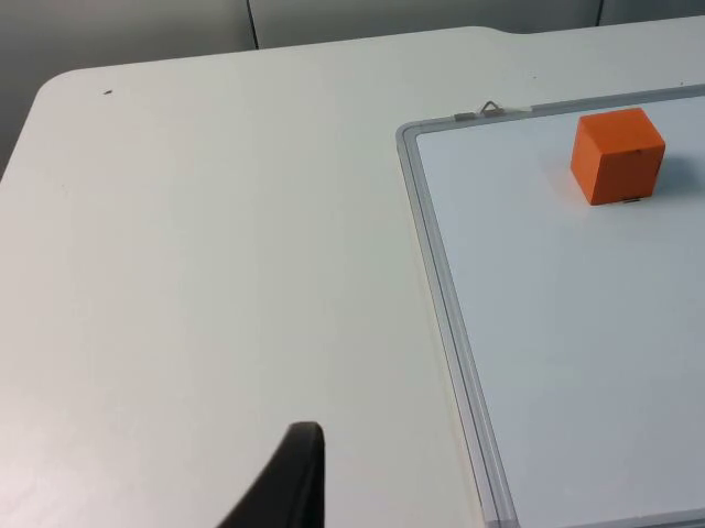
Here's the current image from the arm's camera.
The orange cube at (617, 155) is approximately 73mm in width.
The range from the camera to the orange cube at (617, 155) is 499mm.
